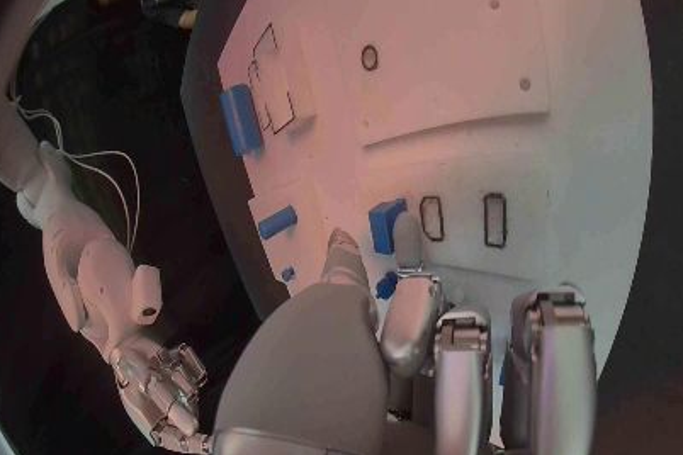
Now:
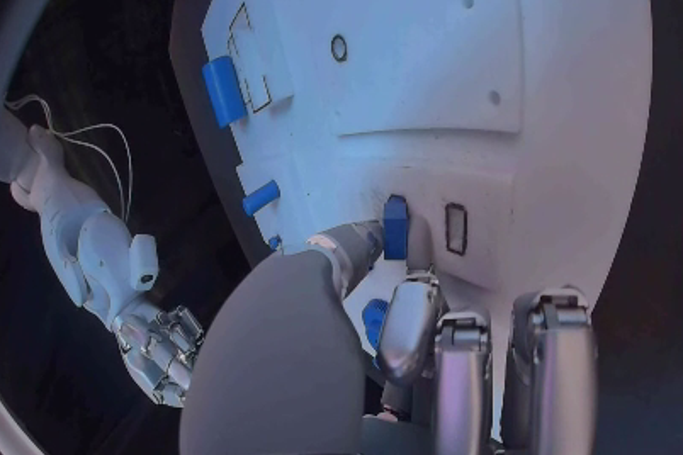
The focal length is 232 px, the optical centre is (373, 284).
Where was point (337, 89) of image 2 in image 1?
[366, 97]
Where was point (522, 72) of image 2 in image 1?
[544, 60]
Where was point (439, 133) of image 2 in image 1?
[471, 127]
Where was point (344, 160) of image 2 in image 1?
[370, 172]
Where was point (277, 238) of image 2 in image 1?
[291, 270]
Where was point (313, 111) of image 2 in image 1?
[337, 127]
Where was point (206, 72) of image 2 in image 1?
[224, 99]
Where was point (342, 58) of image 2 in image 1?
[372, 67]
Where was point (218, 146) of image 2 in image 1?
[228, 185]
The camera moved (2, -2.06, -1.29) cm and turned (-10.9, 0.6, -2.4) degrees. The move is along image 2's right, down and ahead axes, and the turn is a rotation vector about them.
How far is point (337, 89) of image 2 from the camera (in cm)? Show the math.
In image 1: (366, 97)
Lens distortion: too large to triangulate
Depth ≈ 11.6 cm
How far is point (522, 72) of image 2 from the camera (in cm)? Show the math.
In image 1: (544, 60)
Lens distortion: too large to triangulate
Depth ≈ 6.3 cm
